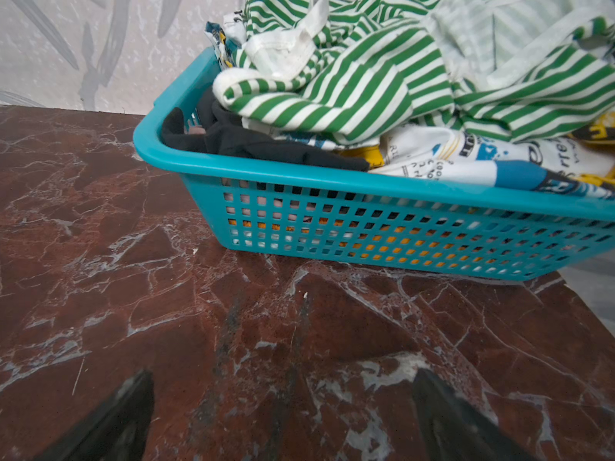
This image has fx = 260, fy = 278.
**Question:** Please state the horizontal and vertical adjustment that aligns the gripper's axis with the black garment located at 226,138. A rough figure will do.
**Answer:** For the TCP to aim directly at the black garment located at 226,138, the required in-plane correction is 26 millimeters left and 67 millimeters up.

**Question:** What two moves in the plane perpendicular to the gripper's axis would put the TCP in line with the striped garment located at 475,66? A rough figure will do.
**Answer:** In the gripper's frame, pointing the fingers straight at the striped garment located at 475,66 calls for a shift of 134 millimeters right and 102 millimeters up.

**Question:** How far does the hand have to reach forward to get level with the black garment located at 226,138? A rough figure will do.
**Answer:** Depth-wise, along the approach, the black garment located at 226,138 lies in front of the fingers by 81 millimeters.

